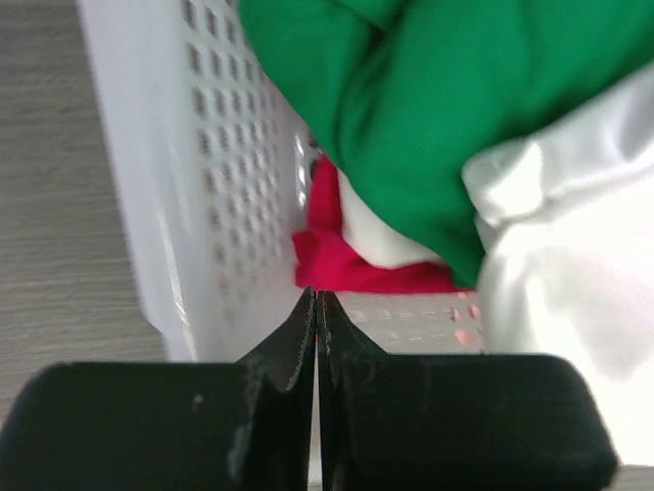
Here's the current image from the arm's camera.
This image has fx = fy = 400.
Range to the surface at (18, 128)?
=> Looking through the camera, the surface at (18, 128) is about 0.18 metres away.
Is the camera more than 0.3 metres away from the surface at (433, 124)? (yes/no)
=> No.
Between the surface at (568, 50) and the surface at (33, 176), what's the distance?
=> The actual distance between the surface at (568, 50) and the surface at (33, 176) is close to 0.22 metres.
What depth would a depth sensor at the camera report for the surface at (33, 176)?
=> In camera coordinates, the surface at (33, 176) has a depth of 0.19 metres.
Which is nearer to the camera, would you say: the surface at (354, 60) or the surface at (568, 50)?
=> Of the surface at (354, 60) and the surface at (568, 50), the camera is closer to the surface at (568, 50).
I'd like the distance from the camera to the surface at (421, 108).
=> The camera is separated from the surface at (421, 108) by 0.13 metres.
